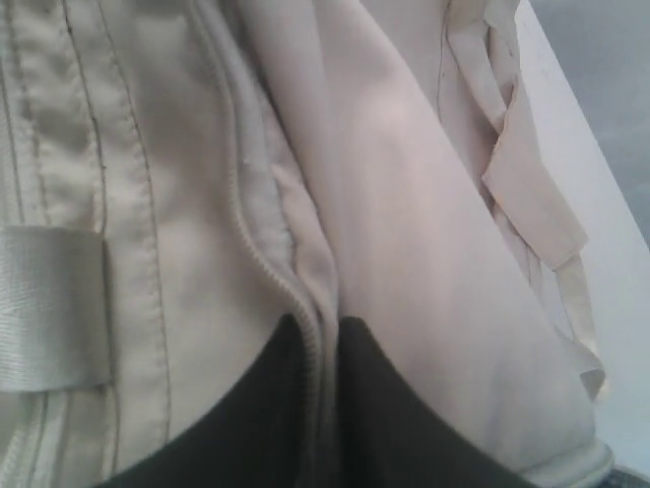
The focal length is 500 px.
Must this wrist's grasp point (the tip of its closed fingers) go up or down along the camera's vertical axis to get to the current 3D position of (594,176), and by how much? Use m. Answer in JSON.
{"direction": "up", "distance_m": 0.085}

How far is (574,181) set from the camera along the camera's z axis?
1.772 ft

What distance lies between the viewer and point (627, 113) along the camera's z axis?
0.596 m

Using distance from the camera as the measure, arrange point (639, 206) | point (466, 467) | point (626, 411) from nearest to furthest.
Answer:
point (466, 467)
point (626, 411)
point (639, 206)

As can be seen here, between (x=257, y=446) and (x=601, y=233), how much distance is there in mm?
572

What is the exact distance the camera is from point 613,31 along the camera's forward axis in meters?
0.561

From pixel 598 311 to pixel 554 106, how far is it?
222mm

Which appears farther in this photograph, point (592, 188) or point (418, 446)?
point (592, 188)

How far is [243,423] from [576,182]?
0.553 metres

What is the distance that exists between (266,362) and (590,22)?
0.626 m

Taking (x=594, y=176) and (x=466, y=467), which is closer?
(x=466, y=467)

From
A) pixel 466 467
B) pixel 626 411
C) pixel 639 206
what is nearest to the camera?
pixel 466 467

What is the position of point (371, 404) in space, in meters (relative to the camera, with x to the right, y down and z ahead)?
(0.008, 0.029, 0.081)

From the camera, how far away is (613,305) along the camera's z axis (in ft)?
1.743

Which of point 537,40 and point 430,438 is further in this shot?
point 537,40

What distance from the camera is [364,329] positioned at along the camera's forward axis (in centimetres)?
11.0

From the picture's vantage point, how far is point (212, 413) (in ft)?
0.249

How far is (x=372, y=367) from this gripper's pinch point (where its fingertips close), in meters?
0.030

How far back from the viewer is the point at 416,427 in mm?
74

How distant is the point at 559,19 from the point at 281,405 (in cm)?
64.3

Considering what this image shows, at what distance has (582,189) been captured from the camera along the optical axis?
546 millimetres

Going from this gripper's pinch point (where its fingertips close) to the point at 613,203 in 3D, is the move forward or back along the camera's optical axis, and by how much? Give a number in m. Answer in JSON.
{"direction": "forward", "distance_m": 0.455}

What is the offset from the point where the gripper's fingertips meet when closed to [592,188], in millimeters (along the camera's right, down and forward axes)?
(298, -71, 438)

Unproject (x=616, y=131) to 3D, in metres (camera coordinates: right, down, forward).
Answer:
(0.356, -0.111, 0.613)

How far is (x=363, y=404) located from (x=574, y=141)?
55.7 centimetres

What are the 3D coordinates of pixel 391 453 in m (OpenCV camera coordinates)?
(0.009, 0.031, 0.067)

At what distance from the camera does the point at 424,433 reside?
0.073 meters
